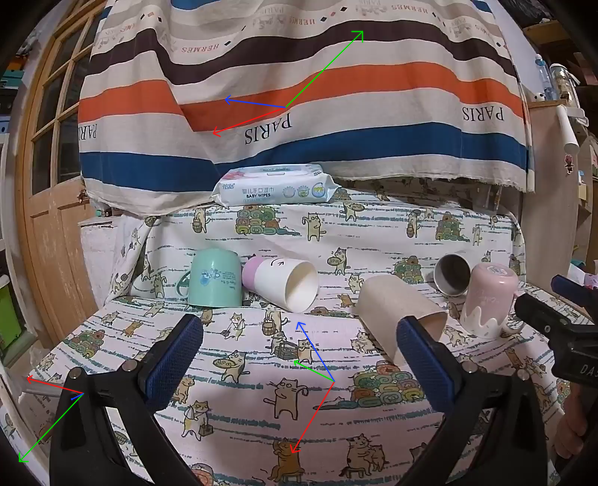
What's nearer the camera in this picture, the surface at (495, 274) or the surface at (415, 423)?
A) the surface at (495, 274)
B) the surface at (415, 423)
B

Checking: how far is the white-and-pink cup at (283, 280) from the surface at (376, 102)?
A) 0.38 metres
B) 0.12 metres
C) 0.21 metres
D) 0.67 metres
A

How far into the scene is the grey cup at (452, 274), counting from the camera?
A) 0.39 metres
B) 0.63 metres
A

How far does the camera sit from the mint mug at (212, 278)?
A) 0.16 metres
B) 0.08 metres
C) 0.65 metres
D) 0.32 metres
D

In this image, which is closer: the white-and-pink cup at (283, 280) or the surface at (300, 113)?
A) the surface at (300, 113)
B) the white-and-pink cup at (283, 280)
B

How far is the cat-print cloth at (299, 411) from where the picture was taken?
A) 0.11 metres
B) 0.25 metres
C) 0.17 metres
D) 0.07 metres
C

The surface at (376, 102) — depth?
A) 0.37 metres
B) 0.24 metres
A

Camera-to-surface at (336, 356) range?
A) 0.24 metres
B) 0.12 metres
A

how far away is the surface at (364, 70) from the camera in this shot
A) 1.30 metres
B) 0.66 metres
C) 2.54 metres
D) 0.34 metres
D

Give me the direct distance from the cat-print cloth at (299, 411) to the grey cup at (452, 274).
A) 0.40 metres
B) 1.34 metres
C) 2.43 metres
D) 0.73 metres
A

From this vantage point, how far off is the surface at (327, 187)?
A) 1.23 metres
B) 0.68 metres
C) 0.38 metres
C

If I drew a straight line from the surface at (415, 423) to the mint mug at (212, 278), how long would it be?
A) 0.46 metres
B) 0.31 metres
B

